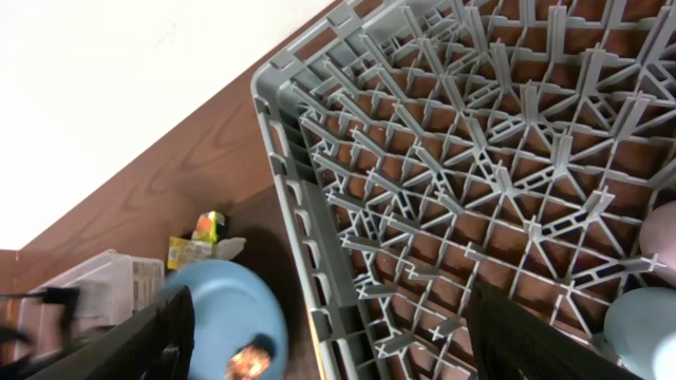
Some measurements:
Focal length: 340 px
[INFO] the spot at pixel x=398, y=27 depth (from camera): 45.0 cm
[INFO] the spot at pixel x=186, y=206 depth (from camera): 63.7 cm
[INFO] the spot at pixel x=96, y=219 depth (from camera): 79.6 cm
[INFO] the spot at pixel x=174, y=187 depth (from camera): 66.8 cm
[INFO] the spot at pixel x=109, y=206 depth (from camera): 78.0 cm
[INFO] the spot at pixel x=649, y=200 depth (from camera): 29.6 cm
